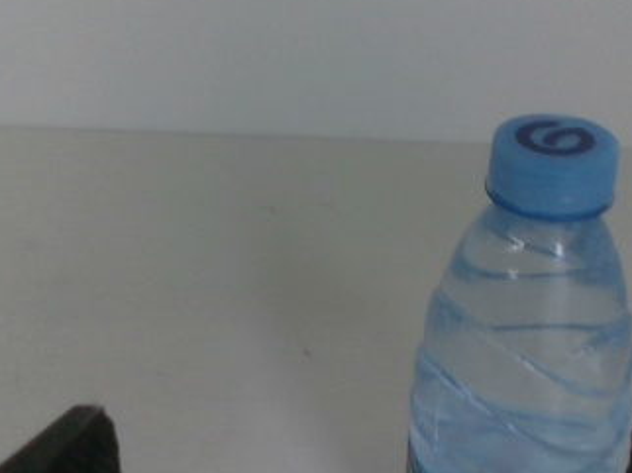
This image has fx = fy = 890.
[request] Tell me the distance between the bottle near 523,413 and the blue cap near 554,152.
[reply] 71 mm
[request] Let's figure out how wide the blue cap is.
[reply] 28 mm
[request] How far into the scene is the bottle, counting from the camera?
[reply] 232 mm
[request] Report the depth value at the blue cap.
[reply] 205 mm
